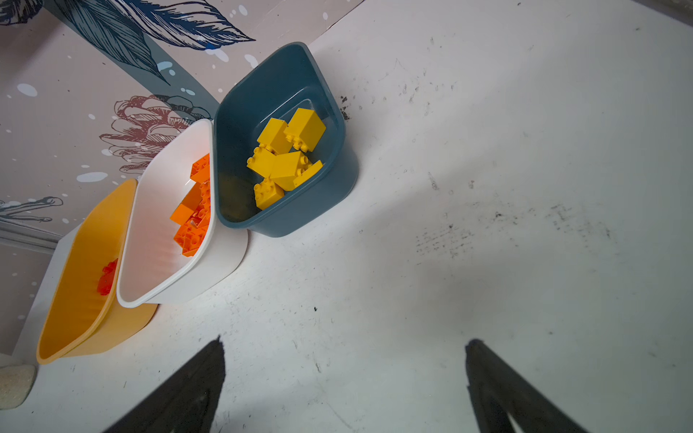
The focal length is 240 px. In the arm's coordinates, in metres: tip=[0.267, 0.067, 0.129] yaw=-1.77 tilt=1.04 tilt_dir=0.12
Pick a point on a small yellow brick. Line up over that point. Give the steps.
Small yellow brick: pixel (273, 140)
Going straight down, the gripper lands at: (416, 351)
Error right in the image: about -0.146 m
Error up in the image: about 0.233 m
Image right, in the arm's axes = (cos(yaw), sin(yaw)) = (cos(-1.77), sin(-1.77)) = (-0.198, -0.980)
Image up, in the arm's axes = (-sin(yaw), cos(yaw)) = (0.980, -0.198)
Move = error right * image right + error up * image up = -0.146 * (-0.198, -0.980) + 0.233 * (0.980, -0.198) = (0.257, 0.097) m
New position = tip + move = (0.267, 0.067) + (0.257, 0.097) = (0.524, 0.164) m
Distance to move = sqrt(0.257^2 + 0.097^2) = 0.275 m
Already lined up (within 0.02 m)? 0.275 >= 0.02, so no
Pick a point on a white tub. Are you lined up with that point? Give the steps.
White tub: pixel (157, 260)
Going straight down, the gripper lands at: (416, 351)
Error right in the image: about -0.343 m
Error up in the image: about 0.109 m
Image right, in the arm's axes = (cos(yaw), sin(yaw)) = (cos(-1.77), sin(-1.77)) = (-0.198, -0.980)
Image up, in the arm's axes = (-sin(yaw), cos(yaw)) = (0.980, -0.198)
Move = error right * image right + error up * image up = -0.343 * (-0.198, -0.980) + 0.109 * (0.980, -0.198) = (0.175, 0.315) m
New position = tip + move = (0.267, 0.067) + (0.175, 0.315) = (0.442, 0.382) m
Distance to move = sqrt(0.175^2 + 0.315^2) = 0.360 m
Lined up (within 0.02 m)? 0.360 >= 0.02, so no
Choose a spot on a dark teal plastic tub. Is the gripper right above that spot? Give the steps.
Dark teal plastic tub: pixel (285, 84)
Going straight down, the gripper lands at: (416, 351)
Error right in the image: about -0.143 m
Error up in the image: about 0.340 m
Image right, in the arm's axes = (cos(yaw), sin(yaw)) = (cos(-1.77), sin(-1.77)) = (-0.198, -0.980)
Image up, in the arm's axes = (-sin(yaw), cos(yaw)) = (0.980, -0.198)
Move = error right * image right + error up * image up = -0.143 * (-0.198, -0.980) + 0.340 * (0.980, -0.198) = (0.362, 0.073) m
New position = tip + move = (0.267, 0.067) + (0.362, 0.073) = (0.629, 0.140) m
Distance to move = sqrt(0.362^2 + 0.073^2) = 0.369 m
Lined up (within 0.02 m)? 0.369 >= 0.02, so no
